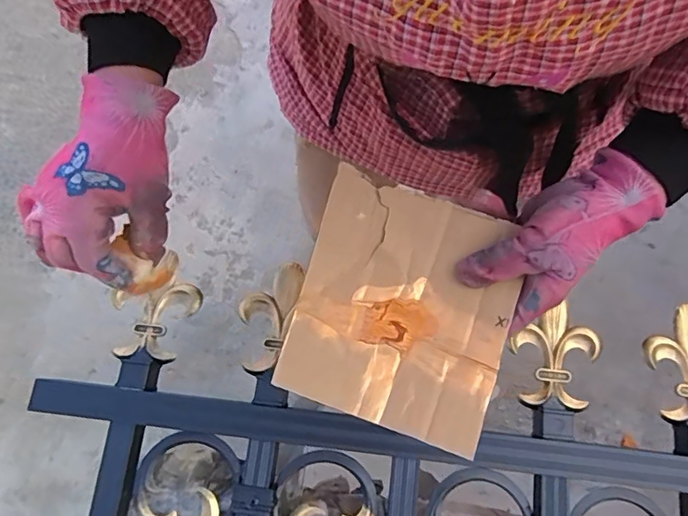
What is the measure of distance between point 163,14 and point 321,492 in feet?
1.474

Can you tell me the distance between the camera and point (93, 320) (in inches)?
50.03

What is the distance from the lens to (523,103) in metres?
0.378

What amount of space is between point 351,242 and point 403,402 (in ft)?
0.366

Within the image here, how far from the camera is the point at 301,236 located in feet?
4.281

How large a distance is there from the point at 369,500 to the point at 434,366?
21.3cm

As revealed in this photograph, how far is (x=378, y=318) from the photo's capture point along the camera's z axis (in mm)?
343

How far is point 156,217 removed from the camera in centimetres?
36.0

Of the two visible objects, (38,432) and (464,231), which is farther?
(38,432)

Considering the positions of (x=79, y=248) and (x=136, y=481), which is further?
(x=136, y=481)

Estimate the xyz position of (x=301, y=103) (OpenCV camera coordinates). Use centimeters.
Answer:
(-4.4, -16.1, 53.6)

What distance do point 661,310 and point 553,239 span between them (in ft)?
3.727

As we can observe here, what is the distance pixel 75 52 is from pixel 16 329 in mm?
792

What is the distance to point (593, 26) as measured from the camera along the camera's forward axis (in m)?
0.246

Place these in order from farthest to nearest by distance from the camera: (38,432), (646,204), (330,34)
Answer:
(38,432), (330,34), (646,204)

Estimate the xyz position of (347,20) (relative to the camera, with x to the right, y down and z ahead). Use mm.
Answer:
(2, -132, 285)

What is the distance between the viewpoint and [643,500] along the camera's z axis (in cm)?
48.0

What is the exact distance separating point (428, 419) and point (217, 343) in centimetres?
97.5

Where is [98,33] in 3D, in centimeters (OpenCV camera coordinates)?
(-16.6, -15.2, 35.1)

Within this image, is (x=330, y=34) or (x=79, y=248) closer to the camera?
(x=79, y=248)

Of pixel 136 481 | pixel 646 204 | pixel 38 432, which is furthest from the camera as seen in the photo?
pixel 38 432

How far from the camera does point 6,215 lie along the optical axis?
4.320 ft

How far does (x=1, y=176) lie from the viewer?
1364 mm
